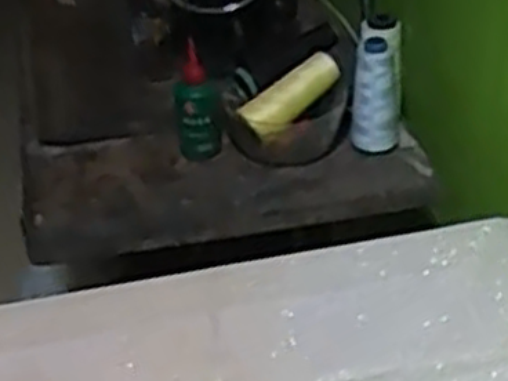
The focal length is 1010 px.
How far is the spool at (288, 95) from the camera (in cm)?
99.0
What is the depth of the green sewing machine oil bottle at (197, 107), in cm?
99.3
